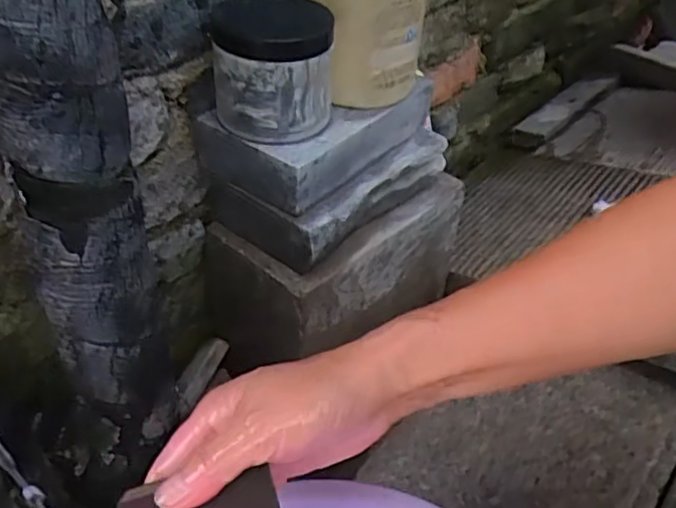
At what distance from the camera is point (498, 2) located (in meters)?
0.825

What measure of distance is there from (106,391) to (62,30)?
0.251 meters

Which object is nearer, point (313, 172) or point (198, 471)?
point (198, 471)

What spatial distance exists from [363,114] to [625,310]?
30.3cm

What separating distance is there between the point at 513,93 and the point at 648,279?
2.407 ft

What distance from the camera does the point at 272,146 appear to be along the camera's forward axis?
0.495 meters

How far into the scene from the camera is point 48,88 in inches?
13.85

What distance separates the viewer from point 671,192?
1.006 ft

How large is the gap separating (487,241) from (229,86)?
1.330 ft

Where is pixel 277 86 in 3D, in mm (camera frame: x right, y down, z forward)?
(-43, -120, 465)

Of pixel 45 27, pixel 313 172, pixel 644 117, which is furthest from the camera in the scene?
pixel 644 117

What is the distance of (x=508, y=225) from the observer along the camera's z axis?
0.787 m

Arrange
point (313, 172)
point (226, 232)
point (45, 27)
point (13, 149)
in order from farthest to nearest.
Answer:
point (226, 232), point (313, 172), point (13, 149), point (45, 27)

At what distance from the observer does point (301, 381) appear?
30.3cm

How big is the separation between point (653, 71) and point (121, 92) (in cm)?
100.8

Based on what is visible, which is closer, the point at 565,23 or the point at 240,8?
the point at 240,8

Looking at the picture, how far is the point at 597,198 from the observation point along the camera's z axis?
2.615 ft

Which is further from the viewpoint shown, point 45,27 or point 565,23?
point 565,23

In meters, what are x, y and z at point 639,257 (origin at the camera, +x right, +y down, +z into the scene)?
(0.143, 0.001, 0.301)

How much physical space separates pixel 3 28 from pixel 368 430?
271 mm

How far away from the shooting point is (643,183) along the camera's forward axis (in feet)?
2.744

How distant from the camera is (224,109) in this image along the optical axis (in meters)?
0.492

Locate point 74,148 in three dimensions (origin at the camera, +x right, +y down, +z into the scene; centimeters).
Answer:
(-15.1, -6.0, 37.5)
